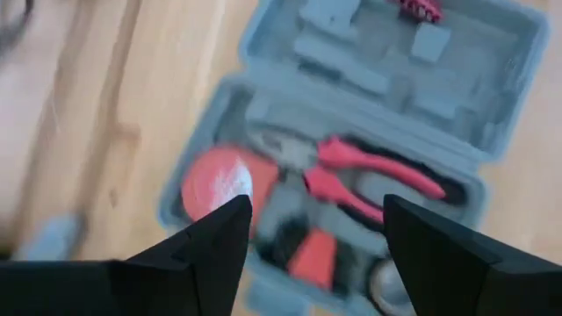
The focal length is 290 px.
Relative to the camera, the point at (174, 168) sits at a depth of 8.8 inches.
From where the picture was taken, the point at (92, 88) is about 9.3 inches away.
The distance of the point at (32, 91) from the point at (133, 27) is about 3.9 inches.
